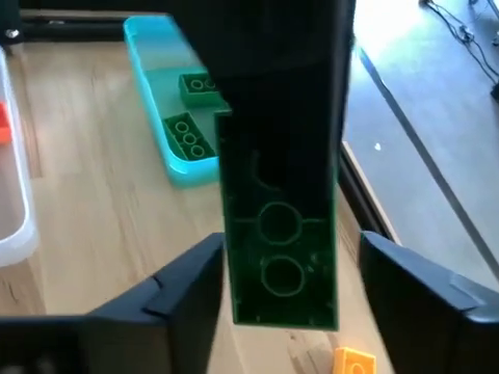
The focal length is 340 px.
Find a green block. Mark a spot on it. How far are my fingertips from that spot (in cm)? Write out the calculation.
Where the fingertips would meet: at (295, 245), depth ≈ 10.9 cm
Green block: at (200, 94), depth ≈ 38.4 cm
Forward = object depth − fingertip depth = 38.4 − 10.9 = 27.5 cm
Right of the fingertips ≈ -8.2 cm
Down from the fingertips ≈ -12.6 cm
Straight-line distance = √(forward² + right² + down²) = √(27.5² + (-8.2)² + (-12.6)²) = 31.3 cm
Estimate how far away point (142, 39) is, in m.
0.369
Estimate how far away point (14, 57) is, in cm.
35.7
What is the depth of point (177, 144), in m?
0.348
